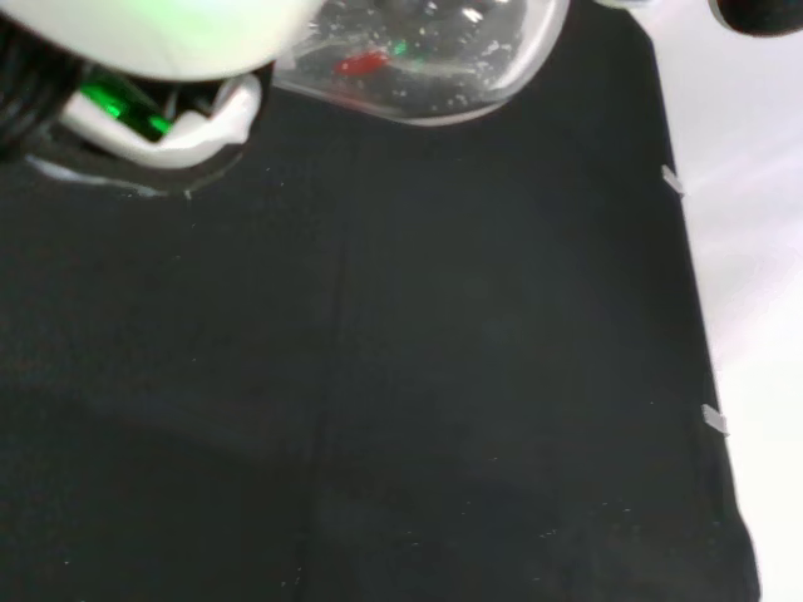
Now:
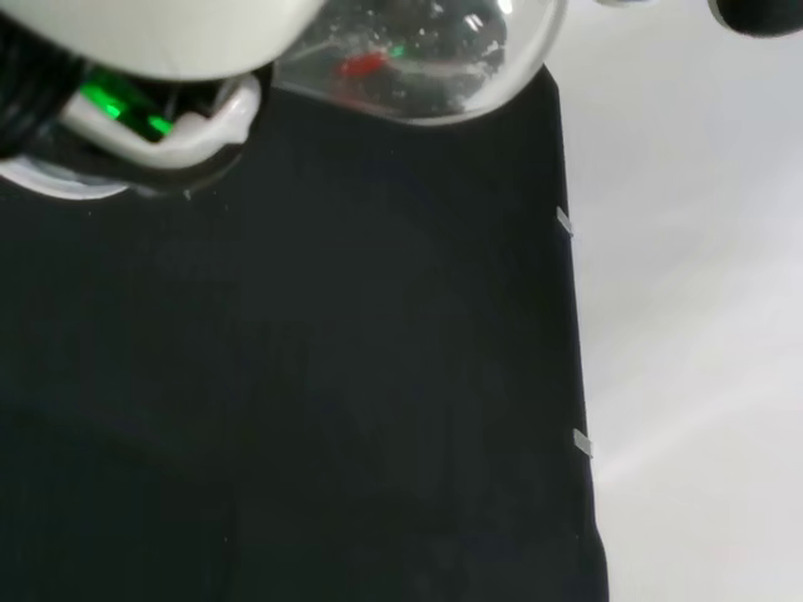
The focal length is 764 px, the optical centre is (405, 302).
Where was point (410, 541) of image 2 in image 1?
[516, 530]
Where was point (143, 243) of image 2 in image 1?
[190, 223]
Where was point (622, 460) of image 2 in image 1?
[763, 436]
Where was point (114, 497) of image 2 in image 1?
[171, 490]
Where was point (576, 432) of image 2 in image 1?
[706, 408]
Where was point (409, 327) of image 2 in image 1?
[498, 301]
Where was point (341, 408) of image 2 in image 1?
[425, 389]
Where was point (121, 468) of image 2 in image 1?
[177, 459]
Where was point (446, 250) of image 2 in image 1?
[535, 217]
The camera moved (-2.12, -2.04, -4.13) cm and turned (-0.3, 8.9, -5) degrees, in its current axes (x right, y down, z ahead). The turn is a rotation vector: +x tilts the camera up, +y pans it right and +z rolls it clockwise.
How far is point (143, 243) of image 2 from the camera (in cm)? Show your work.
Same point in image 1: (190, 223)
Lens distortion: small
Corrected for the turn = (190, 223) rotated by (0.3, -8.9, 5) degrees = (63, 189)
Disparity in x = 63 − 143 = -80 px
Pixels from centre = 63 − 405 = -342 px
Depth = (focal length × move right − pixels from centre × move ahead) / disparity = (764 × (-2.12) − (-342) × (-4.13)) / (-80) = (-1619.68 − 1412.46) / (-80) = -3032.14 / (-80) = 37.9 cm
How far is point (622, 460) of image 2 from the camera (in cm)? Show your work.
Same point in image 1: (763, 436)
Lens distortion: small
Corrected for the turn = (763, 436) rotated by (0.3, -8.9, 5) degrees = (615, 448)
Disparity in y = 448 − 460 = -12 px
Pixels from centre = 448 − 302 = 146 px
Depth = (focal length × move down − pixels from centre × move ahead) / disparity = (764 × (-2.04) − 146 × (-4.13)) / (-12) = (-1558.56 − (-602.98)) / (-12) = -955.58 / (-12) = 79.6 cm
